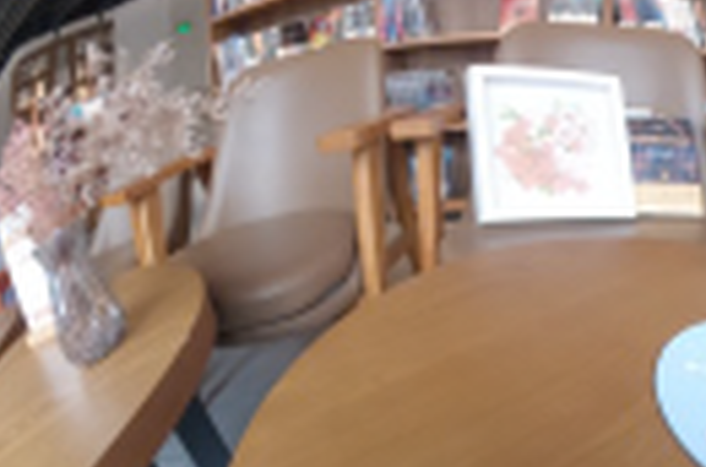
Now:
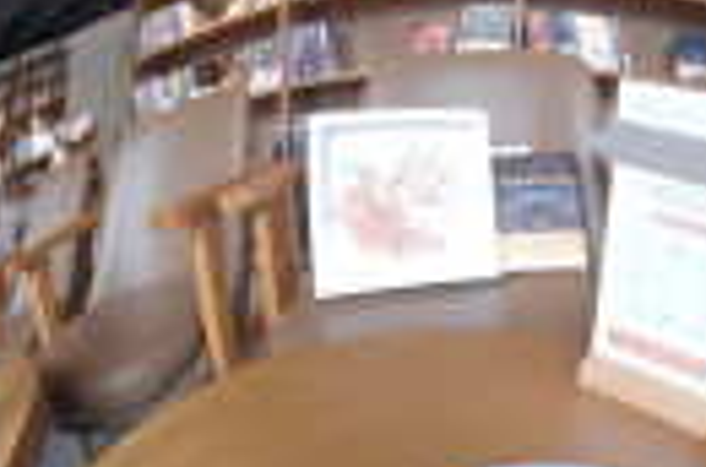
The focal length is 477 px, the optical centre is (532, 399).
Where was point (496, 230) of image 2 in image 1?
[632, 178]
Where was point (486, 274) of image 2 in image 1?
[623, 214]
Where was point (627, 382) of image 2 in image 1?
out of view
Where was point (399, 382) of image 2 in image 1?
[625, 267]
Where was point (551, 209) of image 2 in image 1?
[673, 164]
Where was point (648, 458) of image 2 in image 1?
out of view
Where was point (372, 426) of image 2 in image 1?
[620, 290]
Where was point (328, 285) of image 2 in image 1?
[491, 212]
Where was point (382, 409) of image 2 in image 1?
[623, 281]
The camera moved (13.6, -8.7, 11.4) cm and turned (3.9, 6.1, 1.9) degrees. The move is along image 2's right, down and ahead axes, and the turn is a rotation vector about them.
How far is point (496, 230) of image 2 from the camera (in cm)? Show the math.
Same point in image 1: (632, 178)
Lens distortion: too large to triangulate
Depth ~ 72.5 cm
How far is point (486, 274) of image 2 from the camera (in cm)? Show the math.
Same point in image 1: (623, 214)
Lens distortion: too large to triangulate
Depth ~ 71.0 cm
